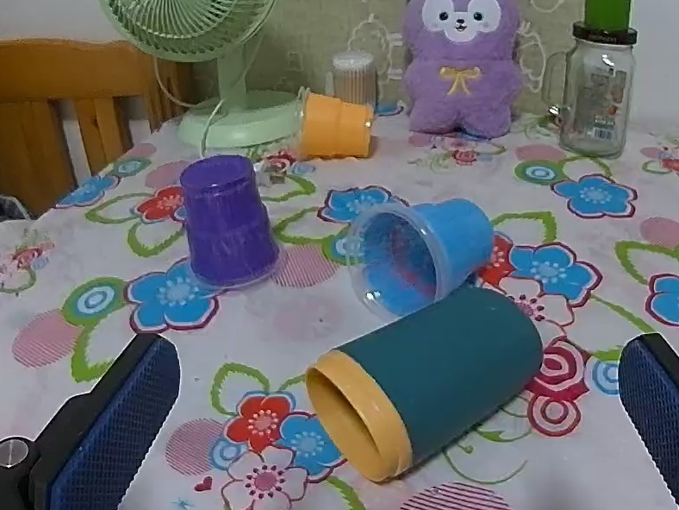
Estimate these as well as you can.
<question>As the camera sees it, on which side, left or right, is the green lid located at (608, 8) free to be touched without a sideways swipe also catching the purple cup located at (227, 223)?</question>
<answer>right</answer>
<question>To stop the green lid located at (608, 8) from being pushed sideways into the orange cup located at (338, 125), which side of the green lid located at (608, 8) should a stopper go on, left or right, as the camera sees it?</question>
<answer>left</answer>
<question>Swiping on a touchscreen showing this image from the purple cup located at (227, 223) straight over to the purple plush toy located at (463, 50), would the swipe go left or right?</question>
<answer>right</answer>
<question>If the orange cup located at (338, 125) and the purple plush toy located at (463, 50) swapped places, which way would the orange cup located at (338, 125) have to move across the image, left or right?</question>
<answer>right</answer>
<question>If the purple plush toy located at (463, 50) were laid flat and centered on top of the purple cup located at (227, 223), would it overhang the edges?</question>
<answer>yes</answer>
